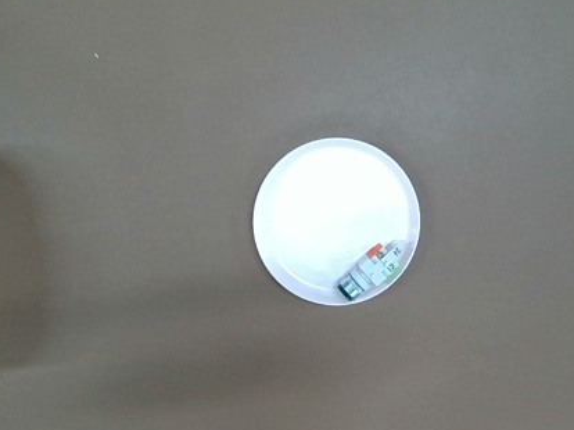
Give your best guess for how wide the plate located at 337,197 is. Answer in mm.
183 millimetres

